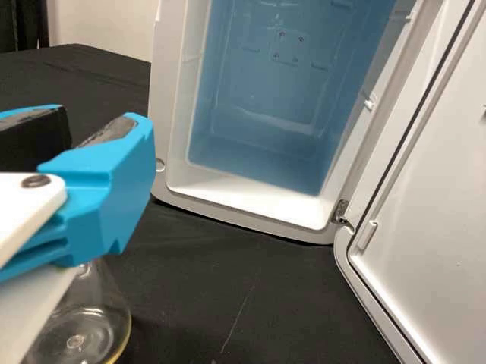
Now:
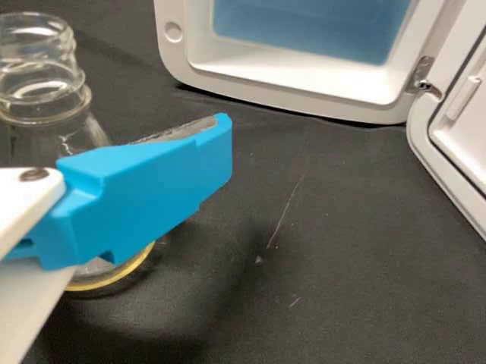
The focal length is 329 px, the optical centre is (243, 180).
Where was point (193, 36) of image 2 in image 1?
[173, 167]
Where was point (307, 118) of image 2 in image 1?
[259, 234]
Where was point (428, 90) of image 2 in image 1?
[345, 224]
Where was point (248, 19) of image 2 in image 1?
[216, 150]
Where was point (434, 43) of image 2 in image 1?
[348, 191]
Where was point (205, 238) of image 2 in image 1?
[170, 343]
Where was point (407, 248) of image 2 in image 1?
[330, 353]
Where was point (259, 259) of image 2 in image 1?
[214, 362]
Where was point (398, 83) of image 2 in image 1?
[326, 214]
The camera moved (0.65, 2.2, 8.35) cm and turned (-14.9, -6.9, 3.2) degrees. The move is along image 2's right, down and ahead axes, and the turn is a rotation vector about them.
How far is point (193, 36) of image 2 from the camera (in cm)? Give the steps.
In image 1: (173, 167)
Lens distortion: small
Corrected for the turn = (173, 167) rotated by (14.9, 6.9, -3.2) degrees = (209, 82)
Disparity in y = 82 - 36 = 46 px
Pixels from centre = 82 - 180 = -98 px
Depth = (focal length × move down - pixels from centre × move ahead) / disparity = (329 × 2.2 - (-98) × 8.35) / 46 = (723.8 - (-818.3)) / 46 = 1542.1 / 46 = 33.5 cm
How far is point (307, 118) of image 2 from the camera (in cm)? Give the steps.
In image 1: (259, 234)
Lens distortion: small
Corrected for the turn = (259, 234) rotated by (14.9, 6.9, -3.2) degrees = (300, 146)
Disparity in y = 146 - 118 = 28 px
Pixels from centre = 146 - 180 = -34 px
Depth = (focal length × move down - pixels from centre × move ahead) / disparity = (329 × 2.2 - (-34) × 8.35) / 28 = (723.8 - (-283.9)) / 28 = 1007.7 / 28 = 36.0 cm
